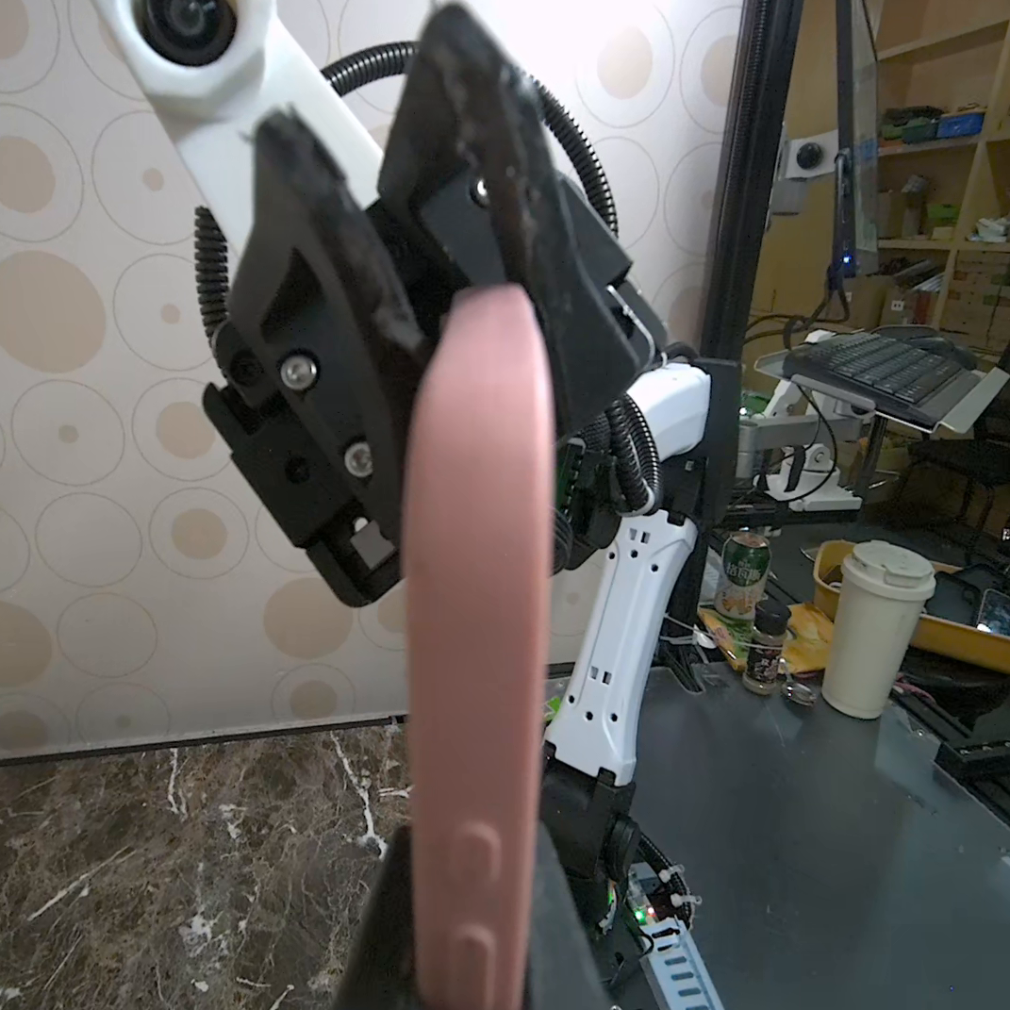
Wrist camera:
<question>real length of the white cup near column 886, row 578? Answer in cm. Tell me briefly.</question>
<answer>Best guess, 20.1 centimeters.</answer>
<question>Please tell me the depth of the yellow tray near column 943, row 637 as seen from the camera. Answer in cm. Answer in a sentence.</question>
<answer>It's about 104.9 centimeters away.</answer>
